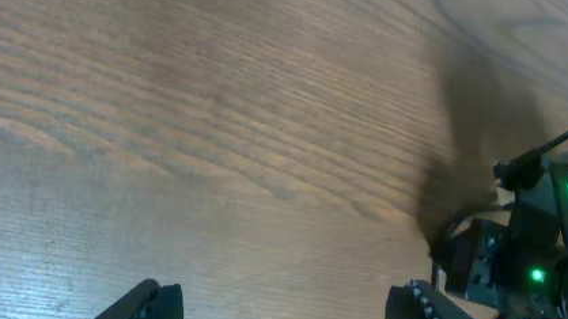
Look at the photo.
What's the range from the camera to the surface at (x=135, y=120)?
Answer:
About 35 cm
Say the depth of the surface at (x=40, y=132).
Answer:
About 32 cm
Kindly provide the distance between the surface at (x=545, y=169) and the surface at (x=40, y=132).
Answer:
About 40 cm
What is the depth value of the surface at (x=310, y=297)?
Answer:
About 40 cm
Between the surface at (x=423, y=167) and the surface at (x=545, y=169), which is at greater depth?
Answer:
The surface at (x=423, y=167)
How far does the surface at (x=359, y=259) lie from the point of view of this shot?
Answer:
About 42 cm
